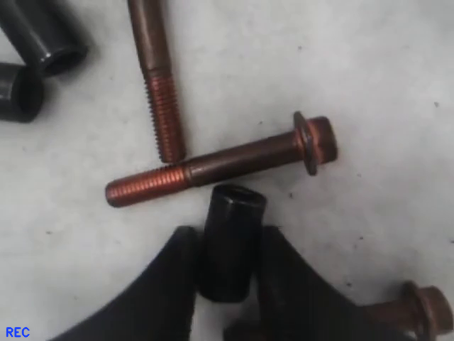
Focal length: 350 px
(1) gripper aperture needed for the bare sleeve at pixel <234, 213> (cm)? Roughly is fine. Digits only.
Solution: 2
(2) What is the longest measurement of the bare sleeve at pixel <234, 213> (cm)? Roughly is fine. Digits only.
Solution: 4
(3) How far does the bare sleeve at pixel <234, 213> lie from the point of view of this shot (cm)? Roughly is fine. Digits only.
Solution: 10
